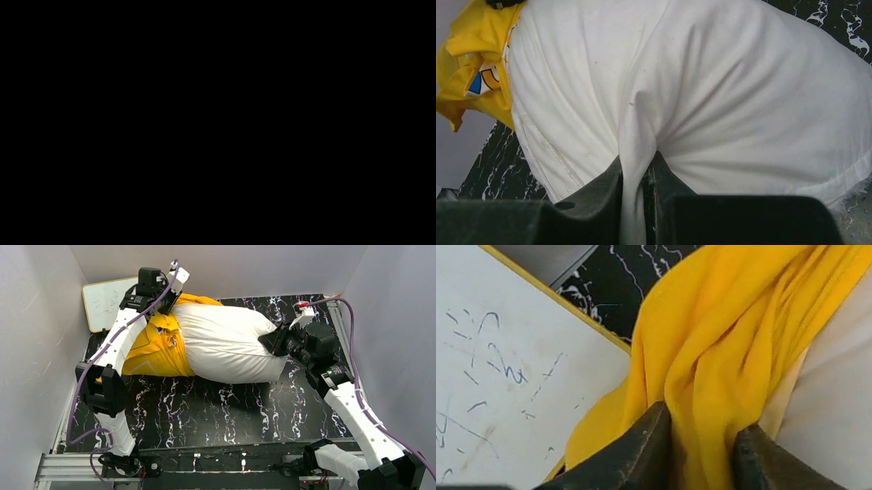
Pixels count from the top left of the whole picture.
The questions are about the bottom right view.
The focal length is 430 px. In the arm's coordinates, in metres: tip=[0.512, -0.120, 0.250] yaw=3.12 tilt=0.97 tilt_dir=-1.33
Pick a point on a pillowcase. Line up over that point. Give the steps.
Pillowcase: at (723, 348)
Going straight down, the gripper lands at: (698, 414)
Gap right in the picture ~ 0.011 m
Gap up in the picture ~ 0.022 m
Picture right, in the arm's axes = (cos(yaw), sin(yaw)) = (cos(3.12), sin(3.12)) = (-1.000, 0.022)
Picture up, in the arm's axes = (-sin(yaw), cos(yaw)) = (-0.022, -1.000)
Move = gap right * picture right + gap up * picture up = 0.011 * (-1.000, 0.022) + 0.022 * (-0.022, -1.000) = (-0.011, -0.022) m
Goal = tip + move = (0.512, -0.120) + (-0.011, -0.022) = (0.501, -0.142) m
Distance to move = sqrt((-0.011)**2 + (-0.022)**2) = 0.025 m
Lined up already (within 0.02 m)? 0.025 >= 0.02, so no
